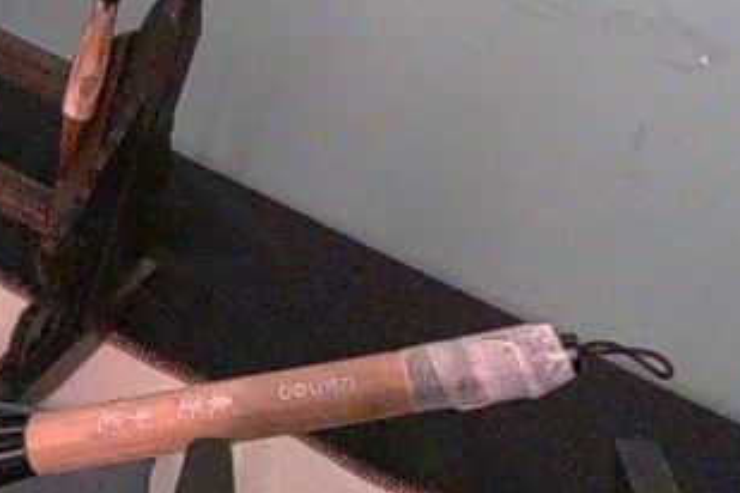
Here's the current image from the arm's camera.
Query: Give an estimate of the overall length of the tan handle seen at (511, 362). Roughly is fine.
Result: roughly 0.11 m
